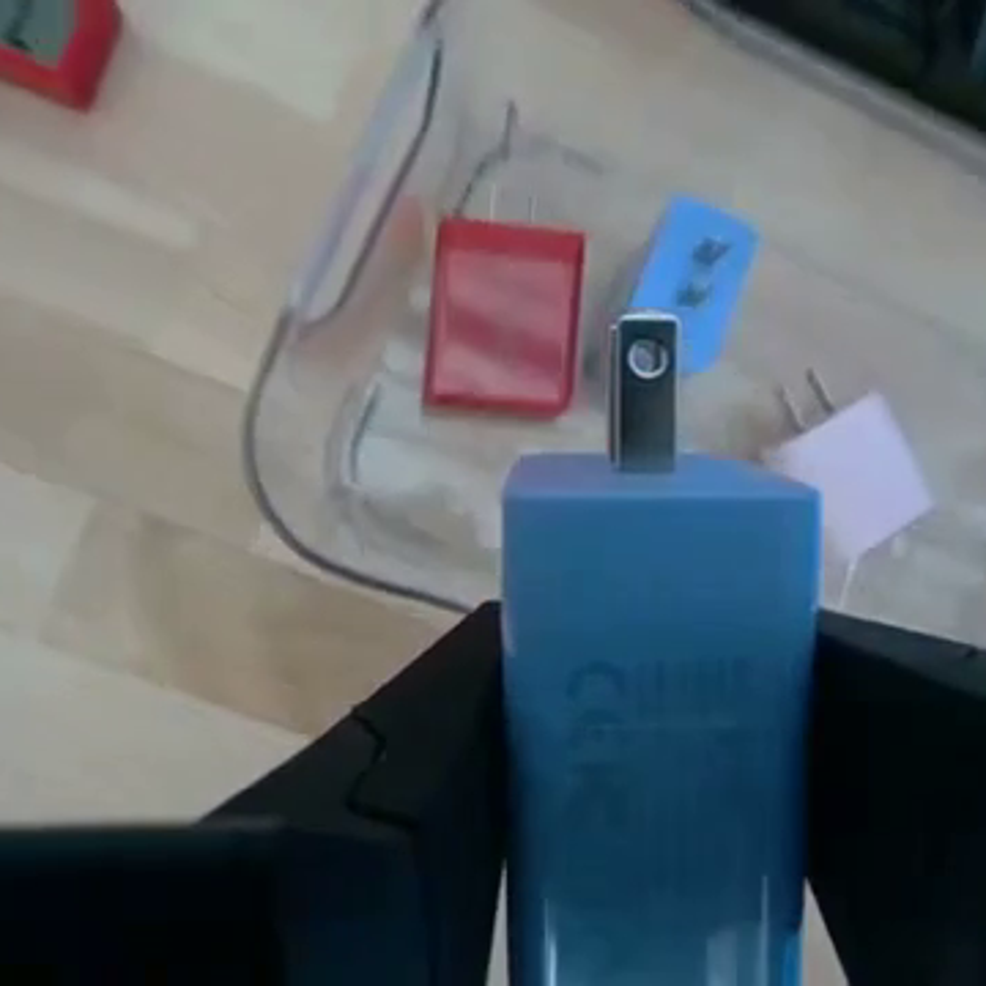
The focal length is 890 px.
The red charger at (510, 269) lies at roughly 27 cm from the camera.
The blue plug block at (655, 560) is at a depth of 8 cm.
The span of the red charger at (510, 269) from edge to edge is 4 cm.
